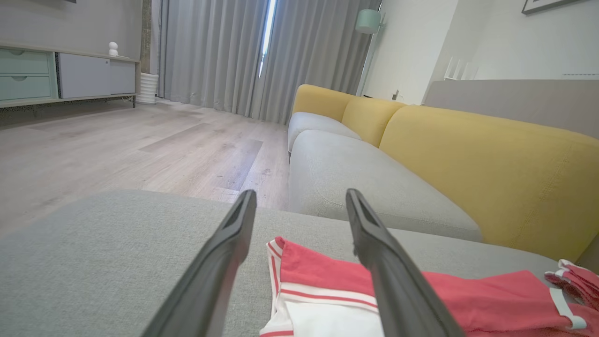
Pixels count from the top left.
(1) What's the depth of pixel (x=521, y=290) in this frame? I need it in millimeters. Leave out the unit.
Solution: 291
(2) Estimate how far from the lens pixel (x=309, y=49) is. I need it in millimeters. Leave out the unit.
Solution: 3402
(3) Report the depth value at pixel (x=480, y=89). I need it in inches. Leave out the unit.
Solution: 50.7
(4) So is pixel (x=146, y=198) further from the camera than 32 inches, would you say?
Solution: nope
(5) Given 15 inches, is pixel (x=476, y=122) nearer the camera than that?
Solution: nope
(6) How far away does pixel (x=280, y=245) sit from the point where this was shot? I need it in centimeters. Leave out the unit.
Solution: 26.5
